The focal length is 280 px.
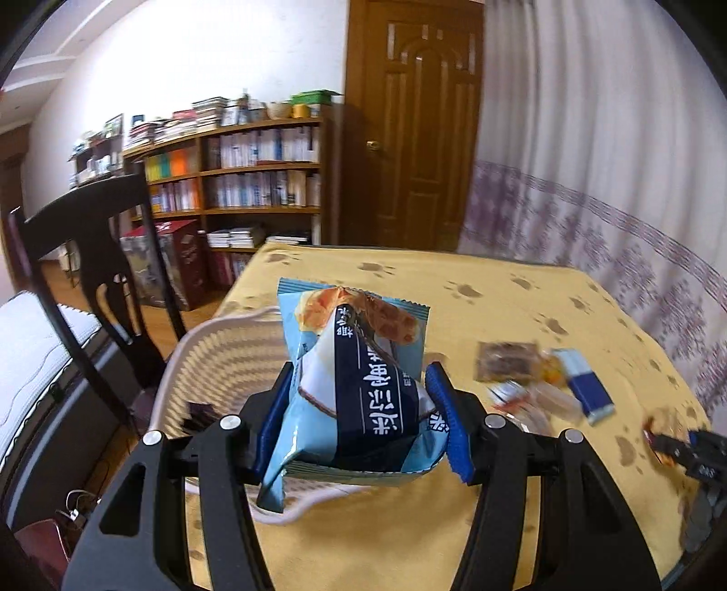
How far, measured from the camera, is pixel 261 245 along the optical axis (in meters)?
1.711

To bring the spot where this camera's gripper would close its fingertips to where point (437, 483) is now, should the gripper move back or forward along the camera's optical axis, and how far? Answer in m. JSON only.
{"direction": "forward", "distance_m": 0.059}

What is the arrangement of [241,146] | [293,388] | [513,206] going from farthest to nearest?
[241,146] > [513,206] > [293,388]

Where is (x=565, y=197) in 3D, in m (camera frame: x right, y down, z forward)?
(0.730, -0.356, 0.755)

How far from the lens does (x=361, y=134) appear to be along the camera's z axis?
1470 millimetres

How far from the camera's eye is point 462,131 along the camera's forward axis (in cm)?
139.6

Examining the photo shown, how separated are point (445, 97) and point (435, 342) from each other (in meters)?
1.628

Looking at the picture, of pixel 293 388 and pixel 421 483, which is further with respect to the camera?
pixel 421 483

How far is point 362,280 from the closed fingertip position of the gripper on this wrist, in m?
0.327

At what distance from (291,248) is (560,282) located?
58.8 cm

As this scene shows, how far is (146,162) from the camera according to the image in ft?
4.732

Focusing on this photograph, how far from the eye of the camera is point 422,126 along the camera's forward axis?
1.414 m

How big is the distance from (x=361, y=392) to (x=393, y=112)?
1.729 metres

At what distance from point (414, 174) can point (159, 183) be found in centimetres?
178.6

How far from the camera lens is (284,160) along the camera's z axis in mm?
1428

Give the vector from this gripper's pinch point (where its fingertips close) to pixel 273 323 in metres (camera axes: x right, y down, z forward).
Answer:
(-0.079, -0.011, 0.116)

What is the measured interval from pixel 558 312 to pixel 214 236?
6.062 feet

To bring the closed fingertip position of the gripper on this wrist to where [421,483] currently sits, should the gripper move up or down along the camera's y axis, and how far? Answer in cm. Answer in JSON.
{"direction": "down", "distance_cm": 11.9}

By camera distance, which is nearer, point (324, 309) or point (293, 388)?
point (293, 388)

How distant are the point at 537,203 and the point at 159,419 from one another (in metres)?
1.268

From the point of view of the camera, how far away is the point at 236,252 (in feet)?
5.594

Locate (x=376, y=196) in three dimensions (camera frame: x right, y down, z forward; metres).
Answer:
(0.098, -0.630, 1.667)

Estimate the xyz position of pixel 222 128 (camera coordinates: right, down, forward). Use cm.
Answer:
(-81.2, -99.1, 127.6)

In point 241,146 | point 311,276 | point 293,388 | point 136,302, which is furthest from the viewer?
point 241,146

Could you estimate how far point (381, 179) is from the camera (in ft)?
5.268

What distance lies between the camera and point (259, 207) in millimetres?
1565

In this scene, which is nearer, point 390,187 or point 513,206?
point 513,206
